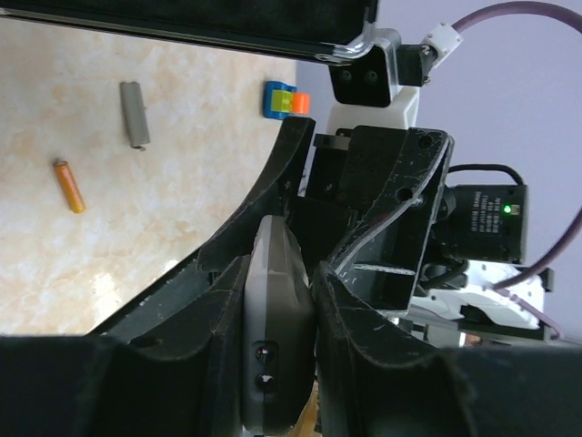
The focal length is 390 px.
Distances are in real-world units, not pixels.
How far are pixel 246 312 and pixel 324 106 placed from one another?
2.449ft

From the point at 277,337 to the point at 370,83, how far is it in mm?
176

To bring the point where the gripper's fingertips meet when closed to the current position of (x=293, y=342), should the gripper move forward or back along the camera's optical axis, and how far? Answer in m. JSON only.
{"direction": "back", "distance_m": 0.044}

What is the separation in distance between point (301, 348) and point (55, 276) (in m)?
0.280

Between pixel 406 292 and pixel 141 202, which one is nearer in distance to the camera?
pixel 406 292

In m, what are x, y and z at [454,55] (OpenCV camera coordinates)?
(0.285, -0.284, 0.691)

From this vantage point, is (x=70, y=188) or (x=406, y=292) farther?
(x=70, y=188)

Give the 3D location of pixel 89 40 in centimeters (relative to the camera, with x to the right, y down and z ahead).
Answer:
(-15.9, -14.0, 30.3)

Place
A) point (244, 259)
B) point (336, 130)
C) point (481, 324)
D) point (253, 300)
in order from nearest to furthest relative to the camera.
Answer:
point (253, 300) < point (244, 259) < point (336, 130) < point (481, 324)

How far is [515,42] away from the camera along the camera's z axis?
2.140 feet

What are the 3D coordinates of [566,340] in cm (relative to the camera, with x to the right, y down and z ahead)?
(56.8, 25.2, 81.5)

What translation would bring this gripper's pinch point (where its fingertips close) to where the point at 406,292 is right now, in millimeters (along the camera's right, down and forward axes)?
(65, 20, 63)

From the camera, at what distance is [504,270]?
0.419 meters

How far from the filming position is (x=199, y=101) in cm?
45.9

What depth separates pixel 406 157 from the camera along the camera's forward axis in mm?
209

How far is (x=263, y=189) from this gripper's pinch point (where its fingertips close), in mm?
88

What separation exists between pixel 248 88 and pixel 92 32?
286mm

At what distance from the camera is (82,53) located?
0.299 m

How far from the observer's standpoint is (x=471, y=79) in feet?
2.280

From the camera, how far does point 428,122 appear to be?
74.5 centimetres

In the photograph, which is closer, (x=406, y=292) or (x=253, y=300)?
(x=253, y=300)

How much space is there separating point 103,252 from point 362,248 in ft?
0.866

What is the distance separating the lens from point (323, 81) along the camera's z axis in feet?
2.556

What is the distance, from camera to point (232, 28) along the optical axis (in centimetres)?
20.0

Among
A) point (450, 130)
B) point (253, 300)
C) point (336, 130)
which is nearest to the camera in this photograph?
point (253, 300)

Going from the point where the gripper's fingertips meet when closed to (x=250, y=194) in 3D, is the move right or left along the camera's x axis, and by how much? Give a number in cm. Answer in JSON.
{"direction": "left", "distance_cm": 2.0}

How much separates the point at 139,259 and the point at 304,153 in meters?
0.242
